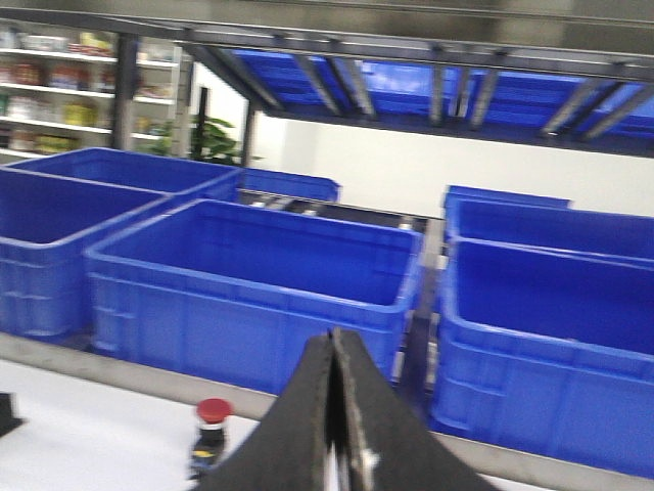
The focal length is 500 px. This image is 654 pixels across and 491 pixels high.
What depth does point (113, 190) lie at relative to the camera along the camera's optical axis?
98.6 cm

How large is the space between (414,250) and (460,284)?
149 mm

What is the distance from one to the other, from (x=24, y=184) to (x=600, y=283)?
109.2 centimetres

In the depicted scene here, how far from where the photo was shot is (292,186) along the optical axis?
7.713 ft

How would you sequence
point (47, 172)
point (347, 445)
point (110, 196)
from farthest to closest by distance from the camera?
point (47, 172) → point (110, 196) → point (347, 445)

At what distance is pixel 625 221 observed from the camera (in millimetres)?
1098

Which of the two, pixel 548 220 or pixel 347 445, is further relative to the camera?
pixel 548 220

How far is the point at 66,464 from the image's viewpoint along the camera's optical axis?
52.6 centimetres

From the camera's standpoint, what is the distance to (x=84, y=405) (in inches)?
25.05

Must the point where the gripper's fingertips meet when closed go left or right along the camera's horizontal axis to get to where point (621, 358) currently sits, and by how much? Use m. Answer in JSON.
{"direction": "right", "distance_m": 0.307}

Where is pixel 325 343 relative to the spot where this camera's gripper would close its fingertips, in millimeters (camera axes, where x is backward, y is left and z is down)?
(10, 3, -9)

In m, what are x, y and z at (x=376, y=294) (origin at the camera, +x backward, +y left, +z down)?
(-0.899, -0.094, 0.108)

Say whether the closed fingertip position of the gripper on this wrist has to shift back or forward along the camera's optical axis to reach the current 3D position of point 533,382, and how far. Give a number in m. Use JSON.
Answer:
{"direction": "forward", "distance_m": 0.446}

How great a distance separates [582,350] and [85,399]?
0.597 meters

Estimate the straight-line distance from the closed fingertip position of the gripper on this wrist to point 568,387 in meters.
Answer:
0.528

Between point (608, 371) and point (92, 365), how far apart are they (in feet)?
2.094

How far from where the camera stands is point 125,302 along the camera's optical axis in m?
0.665

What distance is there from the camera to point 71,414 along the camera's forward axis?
613mm

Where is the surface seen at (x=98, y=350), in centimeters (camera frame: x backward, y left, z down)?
(-70.6, 31.3, 16.2)

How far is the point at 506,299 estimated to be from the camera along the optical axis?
86.7 centimetres

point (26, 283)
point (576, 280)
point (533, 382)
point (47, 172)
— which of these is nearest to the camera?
point (533, 382)

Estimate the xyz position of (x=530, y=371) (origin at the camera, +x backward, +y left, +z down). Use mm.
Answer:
(-560, -228, 152)

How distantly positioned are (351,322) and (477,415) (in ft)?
0.600

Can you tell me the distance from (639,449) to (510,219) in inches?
25.76

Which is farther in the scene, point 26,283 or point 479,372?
point 26,283

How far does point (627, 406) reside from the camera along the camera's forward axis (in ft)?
1.782

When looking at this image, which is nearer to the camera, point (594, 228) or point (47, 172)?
point (594, 228)
